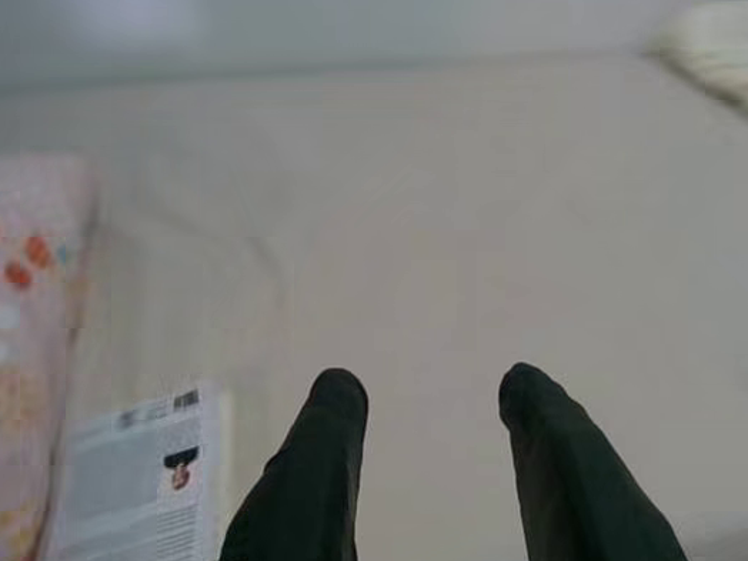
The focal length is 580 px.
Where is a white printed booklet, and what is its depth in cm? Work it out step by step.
Pixel: (130, 521)
Edges: (58, 503), (216, 534)
Apparent size = sqrt((216 - 58)^2 + (534 - 503)^2) = 161 px
Physical size ≈ 11.9 cm
Distance = focal length * physical size / apparent size = 580 * 11.9 / 161 = 42.9 cm
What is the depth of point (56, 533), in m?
0.40
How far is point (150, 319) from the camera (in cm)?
54.8
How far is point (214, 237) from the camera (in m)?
0.64
